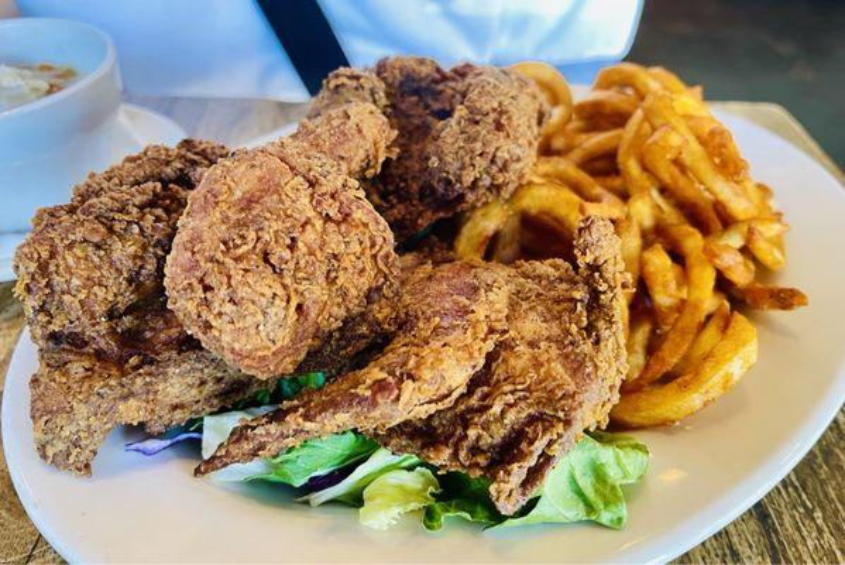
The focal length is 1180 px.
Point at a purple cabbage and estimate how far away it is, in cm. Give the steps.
Position in the image: (160, 442)
Endpoints: (124, 449), (202, 435)
Apparent size = √((202 − 124)² + (449 − 435)²) = 79 px
Real size ≈ 2.6 cm
Distance from the camera = focal length × real size ÷ apparent size = 1180 × 2.6 ÷ 79 = 38.8 cm
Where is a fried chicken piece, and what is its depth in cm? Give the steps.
Position in the image: (477, 372)
Endpoints: (202, 473), (621, 312)
Apparent size = √((621 − 202)² + (473 − 312)²) = 449 px
Real size ≈ 13.5 cm
Distance from the camera = focal length × real size ÷ apparent size = 1180 × 13.5 ÷ 449 = 35.5 cm
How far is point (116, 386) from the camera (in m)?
0.371
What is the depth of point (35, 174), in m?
0.558
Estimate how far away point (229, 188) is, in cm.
35.8
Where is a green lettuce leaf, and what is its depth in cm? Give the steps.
Position in the image: (588, 483)
Endpoints: (497, 527), (645, 447)
Apparent size = √((645 − 497)² + (527 − 447)²) = 168 px
Real size ≈ 5.2 cm
Distance from the camera = focal length × real size ÷ apparent size = 1180 × 5.2 ÷ 168 = 36.5 cm
